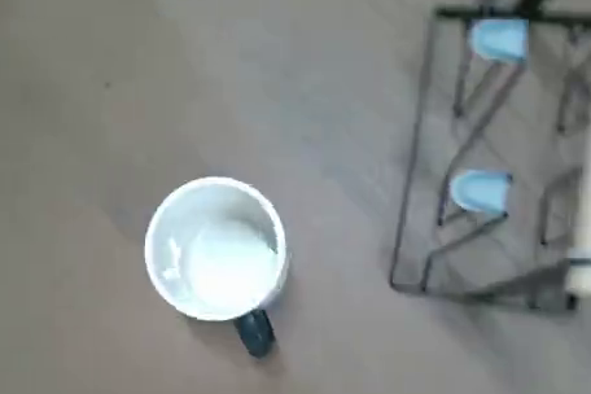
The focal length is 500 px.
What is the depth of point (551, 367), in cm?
36.9
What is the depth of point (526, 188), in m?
0.383
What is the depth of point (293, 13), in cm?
42.9
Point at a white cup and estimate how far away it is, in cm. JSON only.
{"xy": [214, 248], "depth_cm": 41.9}
